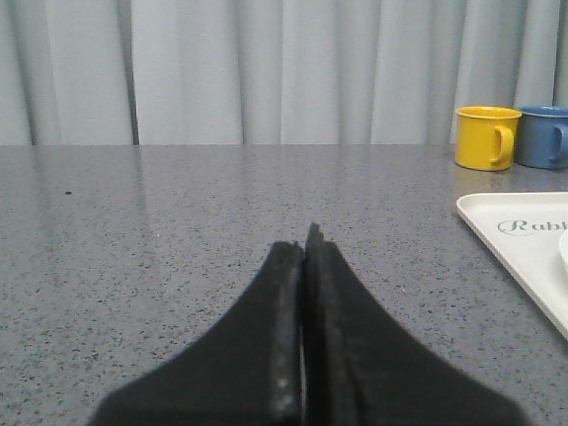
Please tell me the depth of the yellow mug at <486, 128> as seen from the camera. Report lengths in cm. The yellow mug at <486, 128> sits about 56.9 cm away.
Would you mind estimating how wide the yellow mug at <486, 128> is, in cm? Around 6.6 cm across.
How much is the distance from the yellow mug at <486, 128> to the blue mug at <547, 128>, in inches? Approximately 3.0 in.
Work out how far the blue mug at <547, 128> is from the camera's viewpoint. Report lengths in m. Roughly 0.577 m.
